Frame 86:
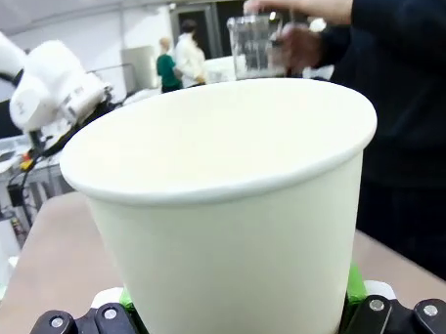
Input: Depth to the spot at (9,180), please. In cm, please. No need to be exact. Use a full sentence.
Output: In this image, the depth of the spot at (9,180) is roughly 213 centimeters.
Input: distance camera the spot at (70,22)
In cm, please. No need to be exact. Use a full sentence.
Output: The spot at (70,22) lies at roughly 573 centimeters from the camera.
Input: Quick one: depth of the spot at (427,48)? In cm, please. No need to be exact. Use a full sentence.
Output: Seen from the camera, the spot at (427,48) lies at a depth of 38 centimeters.
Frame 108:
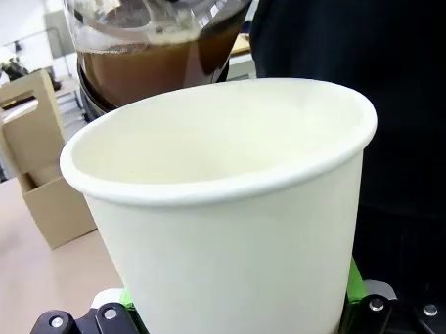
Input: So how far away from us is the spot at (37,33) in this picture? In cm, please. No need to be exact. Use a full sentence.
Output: The distance between the lens and the spot at (37,33) is 523 centimeters.
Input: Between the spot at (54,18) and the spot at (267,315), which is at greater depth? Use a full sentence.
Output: Of the pair the spot at (54,18) and the spot at (267,315), the one farther out is the spot at (54,18).
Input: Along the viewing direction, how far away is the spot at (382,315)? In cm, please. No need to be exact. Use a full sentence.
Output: The distance between the lens and the spot at (382,315) is 9 centimeters.
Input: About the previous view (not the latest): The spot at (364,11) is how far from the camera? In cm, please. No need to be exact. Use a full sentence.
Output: The spot at (364,11) has a depth from the camera of 41 centimeters.
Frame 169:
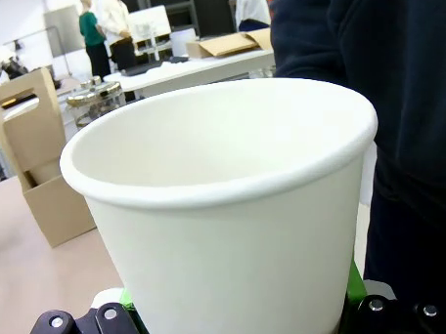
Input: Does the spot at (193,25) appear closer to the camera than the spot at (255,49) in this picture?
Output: No
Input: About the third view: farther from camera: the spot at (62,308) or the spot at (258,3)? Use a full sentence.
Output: Of the spot at (62,308) and the spot at (258,3), the camera is farther from the spot at (258,3).
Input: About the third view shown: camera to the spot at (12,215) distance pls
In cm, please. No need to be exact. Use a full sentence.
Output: Looking through the camera, the spot at (12,215) is about 56 centimeters away.
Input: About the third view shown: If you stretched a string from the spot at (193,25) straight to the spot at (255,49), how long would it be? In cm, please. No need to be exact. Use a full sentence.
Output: The distance separating the spot at (193,25) and the spot at (255,49) is roughly 512 centimeters.
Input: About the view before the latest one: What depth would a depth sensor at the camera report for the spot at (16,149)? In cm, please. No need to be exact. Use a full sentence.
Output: Along the camera's viewing axis, the spot at (16,149) is 46 centimeters out.
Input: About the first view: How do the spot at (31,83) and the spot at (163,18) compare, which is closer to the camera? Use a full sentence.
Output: Of the spot at (31,83) and the spot at (163,18), nearest the camera position is the spot at (31,83).
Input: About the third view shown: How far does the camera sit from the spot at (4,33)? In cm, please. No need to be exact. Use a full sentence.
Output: From the lens, the spot at (4,33) is about 492 centimeters away.
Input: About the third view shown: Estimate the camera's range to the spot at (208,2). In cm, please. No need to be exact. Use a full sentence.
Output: The distance from the camera to the spot at (208,2) comes out to 627 centimeters.
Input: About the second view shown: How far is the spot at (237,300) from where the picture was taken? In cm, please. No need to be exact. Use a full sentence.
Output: The photo places the spot at (237,300) at a depth of 7 centimeters.
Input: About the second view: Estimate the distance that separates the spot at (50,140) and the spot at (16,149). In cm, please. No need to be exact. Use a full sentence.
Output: The distance from the spot at (50,140) to the spot at (16,149) is 6 centimeters.
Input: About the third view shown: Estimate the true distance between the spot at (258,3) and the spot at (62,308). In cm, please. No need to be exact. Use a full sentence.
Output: The distance of the spot at (258,3) from the spot at (62,308) is about 343 centimeters.
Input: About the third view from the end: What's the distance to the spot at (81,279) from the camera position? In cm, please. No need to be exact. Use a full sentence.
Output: As far as I can tell, the spot at (81,279) is 54 centimeters from the camera.
